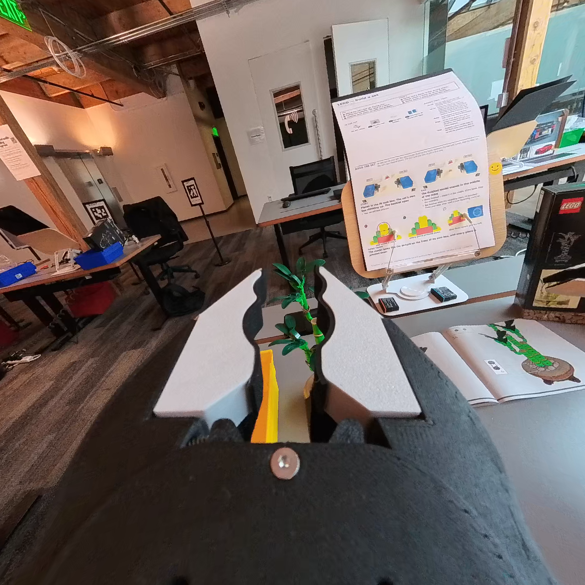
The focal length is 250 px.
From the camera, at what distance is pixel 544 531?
0.273m

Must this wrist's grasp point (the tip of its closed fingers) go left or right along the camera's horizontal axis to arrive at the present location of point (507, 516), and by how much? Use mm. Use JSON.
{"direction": "right", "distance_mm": 41}

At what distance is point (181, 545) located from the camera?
40 mm

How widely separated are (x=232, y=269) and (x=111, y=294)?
1.501 m

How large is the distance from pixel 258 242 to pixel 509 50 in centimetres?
337.0

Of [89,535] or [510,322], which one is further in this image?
[510,322]

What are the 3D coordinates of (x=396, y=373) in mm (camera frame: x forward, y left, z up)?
(73, -31, -24)

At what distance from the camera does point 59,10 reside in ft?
10.307

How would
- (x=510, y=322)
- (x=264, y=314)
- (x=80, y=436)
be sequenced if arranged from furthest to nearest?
(x=80, y=436), (x=264, y=314), (x=510, y=322)

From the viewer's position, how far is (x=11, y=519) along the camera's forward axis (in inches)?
44.00

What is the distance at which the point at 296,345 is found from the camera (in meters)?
0.345

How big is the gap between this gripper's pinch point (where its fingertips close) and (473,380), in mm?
463

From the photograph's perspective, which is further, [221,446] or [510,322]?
[510,322]

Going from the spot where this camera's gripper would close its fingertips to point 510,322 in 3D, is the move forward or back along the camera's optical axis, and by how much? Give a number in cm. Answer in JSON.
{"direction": "forward", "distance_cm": 38.1}

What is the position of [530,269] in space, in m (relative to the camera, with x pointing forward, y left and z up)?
(0.494, -0.478, 0.046)

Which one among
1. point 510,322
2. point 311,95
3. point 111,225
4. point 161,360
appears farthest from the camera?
point 311,95

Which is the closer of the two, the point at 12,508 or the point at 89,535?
the point at 89,535

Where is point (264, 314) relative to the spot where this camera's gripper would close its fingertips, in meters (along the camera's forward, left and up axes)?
(0.626, 0.088, -0.085)

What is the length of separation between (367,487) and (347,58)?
4.796 m

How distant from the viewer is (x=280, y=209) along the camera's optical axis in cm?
198.0

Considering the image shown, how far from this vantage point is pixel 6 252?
4889mm

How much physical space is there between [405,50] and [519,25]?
1944 mm

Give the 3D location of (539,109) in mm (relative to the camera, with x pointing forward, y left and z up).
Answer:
(1447, -1456, 1081)

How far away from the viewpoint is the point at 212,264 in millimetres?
3504

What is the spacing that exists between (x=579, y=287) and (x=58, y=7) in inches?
224.70

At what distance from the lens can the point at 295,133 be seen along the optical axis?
13.255 feet

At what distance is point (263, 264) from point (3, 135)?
106.97 inches
